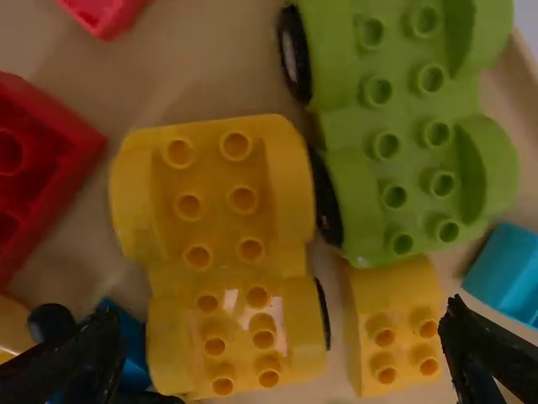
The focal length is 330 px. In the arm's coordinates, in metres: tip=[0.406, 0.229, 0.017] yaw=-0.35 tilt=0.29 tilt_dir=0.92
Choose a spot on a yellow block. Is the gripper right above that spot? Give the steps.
Yellow block: at (396, 324)
Spot straight below the gripper: (274, 303)
Error right in the image ≈ 0.045 m
Error up in the image ≈ -0.012 m
Image right, in the arm's axes = (cos(yaw), sin(yaw)) = (cos(-0.35), sin(-0.35)) = (0.939, -0.343)
Image up, in the arm's axes = (-sin(yaw), cos(yaw)) = (0.343, 0.939)
Move = error right × image right + error up × image up = 0.045 × (0.939, -0.343) + (-0.012) × (0.343, 0.939) = (0.038, -0.027) m
Goal = tip + move = (0.406, 0.229) + (0.038, -0.027) = (0.444, 0.202) m
Distance to move = √(0.038² + (-0.027)²) = 0.047 m
Lined up (within 0.02 m)? 0.047 ≥ 0.02, so no
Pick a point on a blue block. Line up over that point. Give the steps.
Blue block: at (508, 273)
Spot straight below the gripper: (274, 303)
Error right in the image ≈ 0.090 m
Error up in the image ≈ 0.003 m
Image right, in the arm's axes = (cos(yaw), sin(yaw)) = (cos(-0.35), sin(-0.35)) = (0.939, -0.343)
Image up, in the arm's axes = (-sin(yaw), cos(yaw)) = (0.343, 0.939)
Move = error right × image right + error up × image up = 0.090 × (0.939, -0.343) + 0.003 × (0.343, 0.939) = (0.086, -0.028) m
Goal = tip + move = (0.406, 0.229) + (0.086, -0.028) = (0.492, 0.201) m
Distance to move = √(0.086² + (-0.028)²) = 0.090 m
Lined up before the move (within 0.02 m)? 0.090 ≥ 0.02, so no
